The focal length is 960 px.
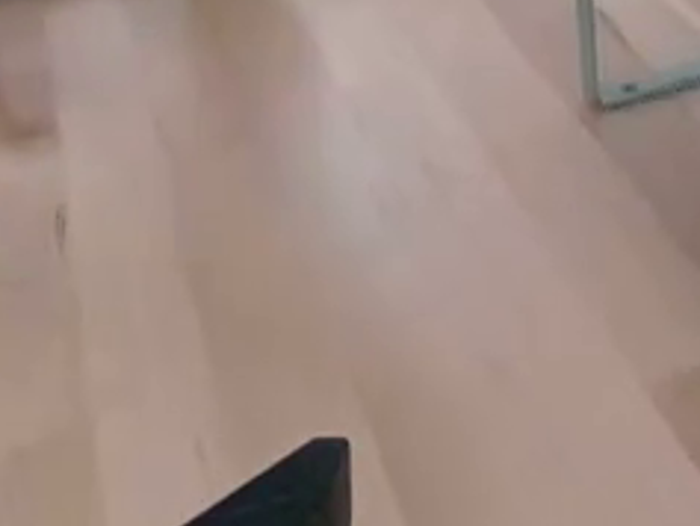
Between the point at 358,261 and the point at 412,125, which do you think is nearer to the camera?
the point at 358,261

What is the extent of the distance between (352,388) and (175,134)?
0.659ft

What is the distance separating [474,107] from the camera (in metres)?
0.46

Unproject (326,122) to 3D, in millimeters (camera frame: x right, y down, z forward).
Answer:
(-10, -68, 479)

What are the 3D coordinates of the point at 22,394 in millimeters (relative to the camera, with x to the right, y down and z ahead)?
(-125, 51, 384)

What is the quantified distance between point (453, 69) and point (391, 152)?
7.0 cm

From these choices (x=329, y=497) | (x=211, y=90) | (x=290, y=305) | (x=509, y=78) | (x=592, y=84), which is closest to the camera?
(x=329, y=497)

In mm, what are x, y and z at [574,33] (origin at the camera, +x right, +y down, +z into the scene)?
(117, -119, 494)

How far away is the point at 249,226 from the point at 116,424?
11.1 centimetres

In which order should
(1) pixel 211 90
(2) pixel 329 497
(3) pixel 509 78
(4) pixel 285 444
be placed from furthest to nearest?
(1) pixel 211 90 > (3) pixel 509 78 > (4) pixel 285 444 > (2) pixel 329 497

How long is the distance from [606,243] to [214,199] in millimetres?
181

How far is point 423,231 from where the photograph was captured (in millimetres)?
406

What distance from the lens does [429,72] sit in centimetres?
49.4

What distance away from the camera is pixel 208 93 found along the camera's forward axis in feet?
1.71

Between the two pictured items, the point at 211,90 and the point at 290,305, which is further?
the point at 211,90

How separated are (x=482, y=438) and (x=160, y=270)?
17.0cm

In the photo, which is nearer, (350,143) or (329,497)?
(329,497)

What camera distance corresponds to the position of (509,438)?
320 millimetres

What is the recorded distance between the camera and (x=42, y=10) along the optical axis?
2.056 ft

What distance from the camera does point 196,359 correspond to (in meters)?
0.38

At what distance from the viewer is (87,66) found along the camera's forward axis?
0.57 m

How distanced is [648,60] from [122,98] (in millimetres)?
275

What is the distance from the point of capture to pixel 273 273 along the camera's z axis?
1.333 feet
